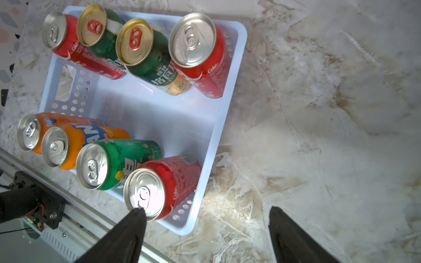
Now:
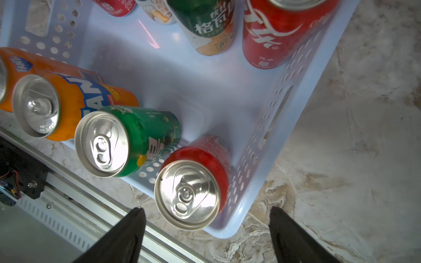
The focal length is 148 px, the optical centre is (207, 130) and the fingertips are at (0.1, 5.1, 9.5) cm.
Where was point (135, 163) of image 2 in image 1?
[114, 177]
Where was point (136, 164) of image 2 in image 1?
[115, 178]
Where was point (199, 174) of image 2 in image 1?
[153, 178]
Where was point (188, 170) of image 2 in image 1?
[146, 177]
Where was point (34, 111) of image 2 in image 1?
[53, 150]
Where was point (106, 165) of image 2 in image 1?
[94, 180]
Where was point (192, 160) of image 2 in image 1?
[146, 168]
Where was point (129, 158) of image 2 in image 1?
[109, 173]
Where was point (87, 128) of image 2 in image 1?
[85, 157]
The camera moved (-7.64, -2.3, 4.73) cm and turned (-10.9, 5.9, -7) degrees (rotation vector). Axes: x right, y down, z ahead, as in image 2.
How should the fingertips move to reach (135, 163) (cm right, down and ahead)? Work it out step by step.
In image 1: (114, 177)
Lens distortion: small
Without the rotation = (114, 177) rotated by (10.9, -5.9, 7) degrees = (91, 137)
Shift in x = 91 - 135 = -44 px
Pixels from centre = 91 - 207 = -116 px
Depth = (focal length · move right - pixels from centre · move ahead) / shift = (148 · (-7.64) - (-116) · 4.73) / (-44) = (-1130.72 - (-548.68)) / (-44) = -582.04 / (-44) = 13.2 cm
Right of the camera ≈ -6.4 cm
Down from the camera ≈ 2.7 cm
Offset = (right, down, depth) - fingertips = (-6.4, 2.7, 13.2) - (0.1, 5.1, 9.5) = (-6.5, -2.4, 3.7) cm
Between the fingers? no
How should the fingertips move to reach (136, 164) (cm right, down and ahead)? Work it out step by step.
In image 1: (115, 178)
Lens distortion: small
Without the rotation = (115, 178) rotated by (10.9, -5.9, 7) degrees = (93, 138)
Shift in x = 93 - 136 = -43 px
Pixels from centre = 93 - 207 = -114 px
Depth = (focal length · move right - pixels from centre · move ahead) / shift = (148 · (-7.64) - (-114) · 4.73) / (-43) = (-1130.72 - (-539.22)) / (-43) = -591.5 / (-43) = 13.8 cm
Right of the camera ≈ -6.6 cm
Down from the camera ≈ 2.9 cm
Offset = (right, down, depth) - fingertips = (-6.6, 2.9, 13.8) - (0.1, 5.1, 9.5) = (-6.7, -2.2, 4.3) cm
Between the fingers? no
